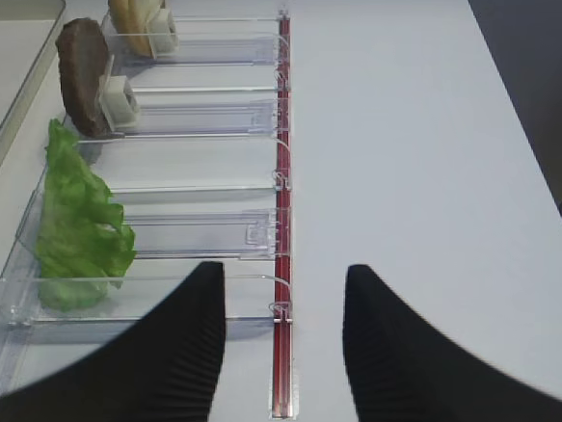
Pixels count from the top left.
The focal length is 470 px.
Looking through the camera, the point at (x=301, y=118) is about 41 centimeters away.
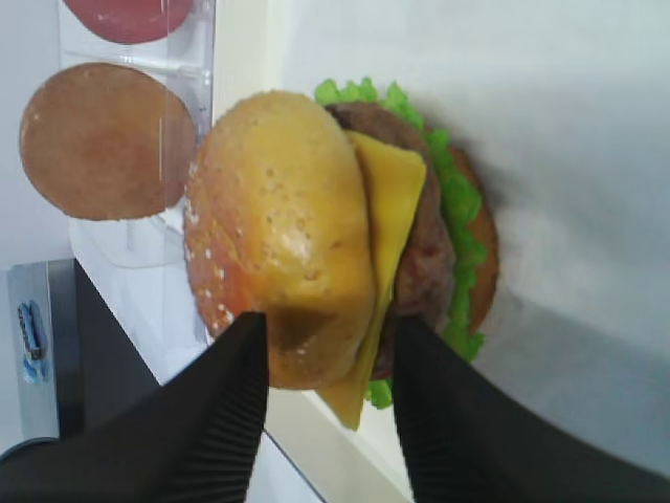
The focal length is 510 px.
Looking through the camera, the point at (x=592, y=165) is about 13 centimeters away.
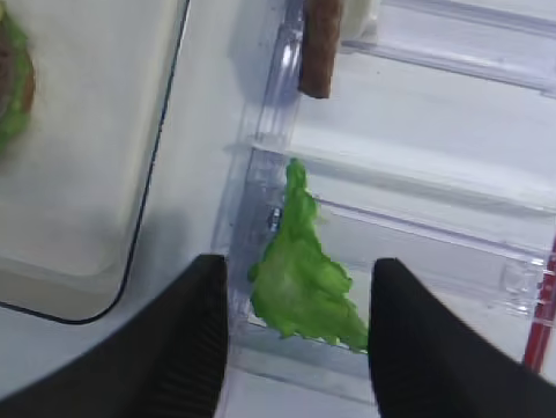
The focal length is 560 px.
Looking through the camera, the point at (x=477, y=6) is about 29 centimeters away.
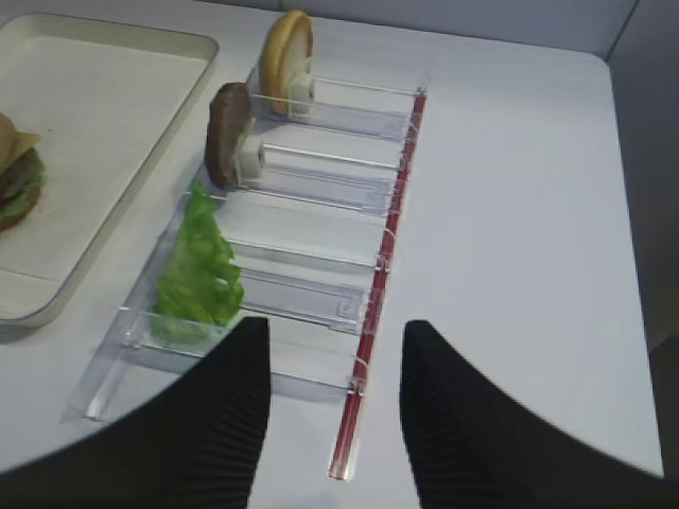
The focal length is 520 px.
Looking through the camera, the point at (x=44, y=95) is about 55 centimeters away.
